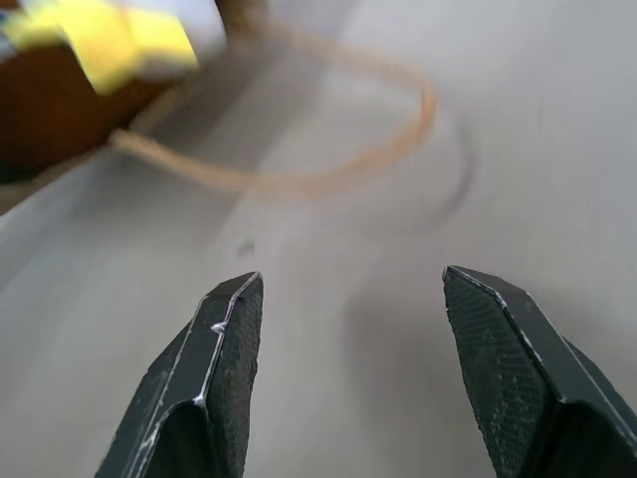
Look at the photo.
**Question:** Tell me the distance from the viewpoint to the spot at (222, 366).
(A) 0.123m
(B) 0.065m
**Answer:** B

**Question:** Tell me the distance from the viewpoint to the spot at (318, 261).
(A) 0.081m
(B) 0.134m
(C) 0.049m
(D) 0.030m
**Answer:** B

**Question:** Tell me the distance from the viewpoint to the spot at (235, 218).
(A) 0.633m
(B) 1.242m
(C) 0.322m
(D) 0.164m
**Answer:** D

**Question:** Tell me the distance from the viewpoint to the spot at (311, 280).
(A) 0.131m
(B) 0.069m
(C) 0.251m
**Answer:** A

